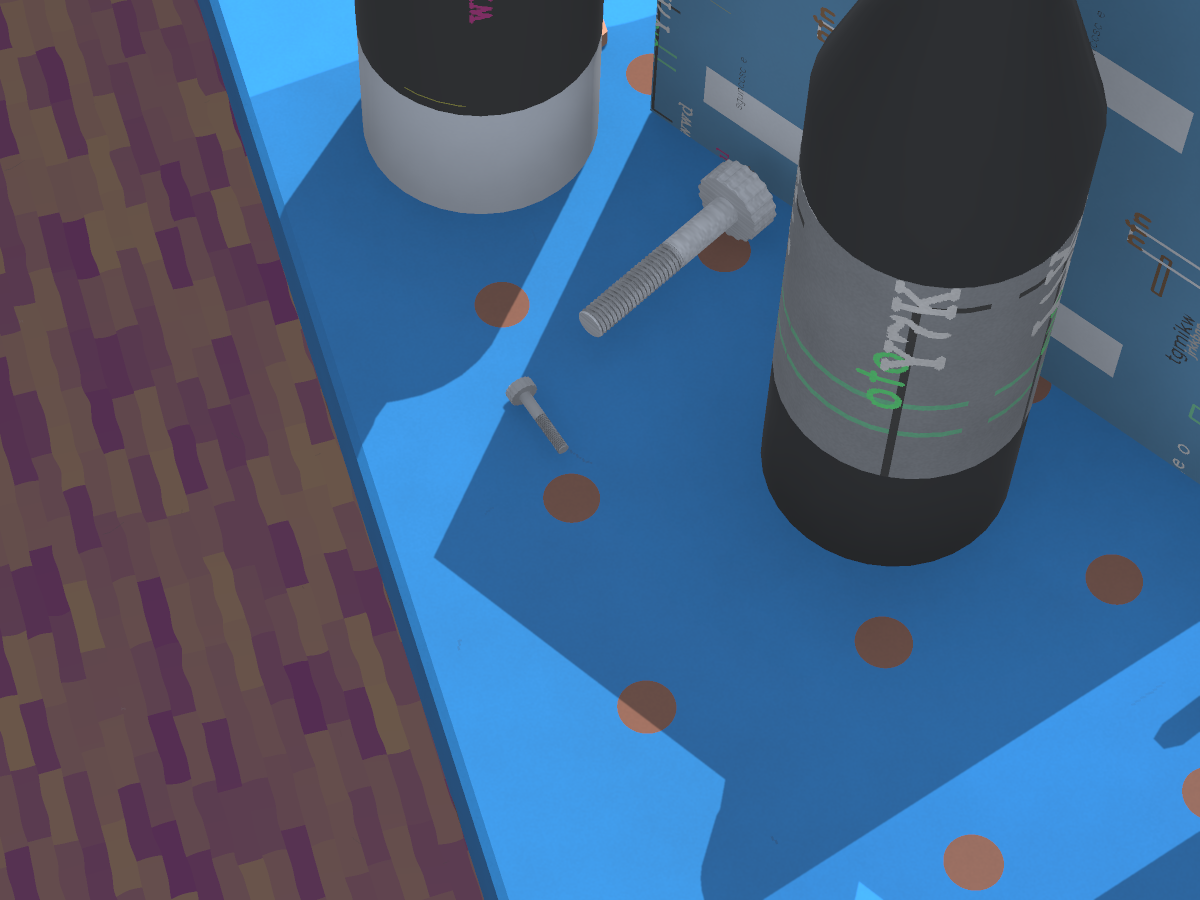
(1) Tell me how far it is between the bolt near (x=524, y=396) and the spot at (x=979, y=476). [m]
Solution: 0.113 m
(2) Can you measure the spot at (x=1170, y=443) to the spot at (x=422, y=181) (m)?
Solution: 0.193 m
(3) closer one? the bolt near (x=524, y=396) / the spot at (x=938, y=71)
Solution: the spot at (x=938, y=71)
(4) Can you tell how far the spot at (x=426, y=254) is from the camera (m)?
Solution: 0.772 m
(5) Camera distance of the spot at (x=422, y=181) (m)?
Solution: 0.772 m
(6) At what distance from the camera does the spot at (x=979, y=476) appear (m)?
Solution: 0.704 m
(7) How far does the spot at (x=1170, y=443) lie from the point of view of this shot (m)?
Solution: 0.738 m
(8) depth from camera for the spot at (x=470, y=52)
[m]
Solution: 0.724 m
